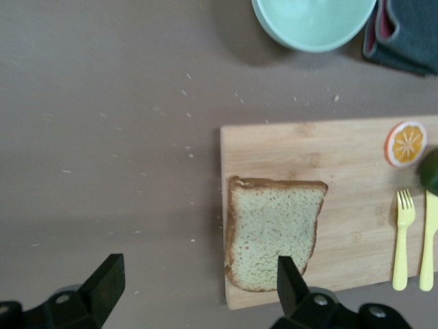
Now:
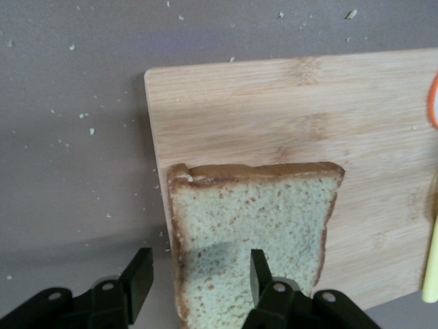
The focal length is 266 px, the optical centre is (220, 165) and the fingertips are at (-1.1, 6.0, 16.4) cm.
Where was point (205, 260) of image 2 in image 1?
[245, 230]
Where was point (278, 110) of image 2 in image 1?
[291, 150]
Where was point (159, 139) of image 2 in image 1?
[226, 162]
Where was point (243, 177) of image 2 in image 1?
[269, 185]
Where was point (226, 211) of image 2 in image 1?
[259, 203]
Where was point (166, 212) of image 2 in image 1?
[224, 202]
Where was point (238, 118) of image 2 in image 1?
[268, 153]
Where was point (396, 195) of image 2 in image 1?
[367, 206]
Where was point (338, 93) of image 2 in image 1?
[326, 142]
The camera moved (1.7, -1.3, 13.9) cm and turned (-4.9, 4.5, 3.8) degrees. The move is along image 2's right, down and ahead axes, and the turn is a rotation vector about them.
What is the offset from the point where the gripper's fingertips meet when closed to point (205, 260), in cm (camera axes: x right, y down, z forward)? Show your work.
In image 1: (245, 230)
Lens distortion: small
Corrected for the turn = (245, 230) rotated by (4.9, -4.5, -3.8) degrees = (227, 205)
Disparity in y = 205 - 260 = -55 px
Pixels from centre = 205 - 165 = 40 px
Depth = (focal length × move down - pixels from centre × move ahead) / disparity = (266 × (-1.3) - 40 × 13.9) / (-55) = (-345.8 - 556) / (-55) = -901.8 / (-55) = 16.4 cm
Right of the camera = (x - centre x) × depth / focal length = (205 - 220) × 16.4 / 266 = -0.9 cm
Down from the camera = (y - centre y) × depth / focal length = (260 - 165) × 16.4 / 266 = 5.9 cm
Offset = (right, down, depth) - fingertips = (-0.9, 5.9, 16.4) - (-1.1, 6.0, 16.4) = (0.2, -0.1, 0.0) cm
Between the fingers? yes
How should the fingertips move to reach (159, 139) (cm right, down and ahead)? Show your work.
In image 1: (226, 162)
Lens distortion: small
Corrected for the turn = (226, 162) rotated by (4.9, -4.5, -3.8) degrees = (204, 139)
Disparity in x = 204 - 159 = 45 px
Pixels from centre = 204 - 220 = -16 px
Depth = (focal length × move right - pixels from centre × move ahead) / disparity = (266 × 1.7 - (-16) × 13.9) / 45 = (452.2 - (-222.4)) / 45 = 674.6 / 45 = 15.0 cm
Right of the camera = (x - centre x) × depth / focal length = (159 - 220) × 15.0 / 266 = -3.4 cm
Down from the camera = (y - centre y) × depth / focal length = (139 - 165) × 15.0 / 266 = -1.5 cm
Offset = (right, down, depth) - fingertips = (-3.4, -1.5, 15.0) - (-1.1, 6.0, 16.4) = (-2.3, -7.5, -1.4) cm
Between the fingers? no
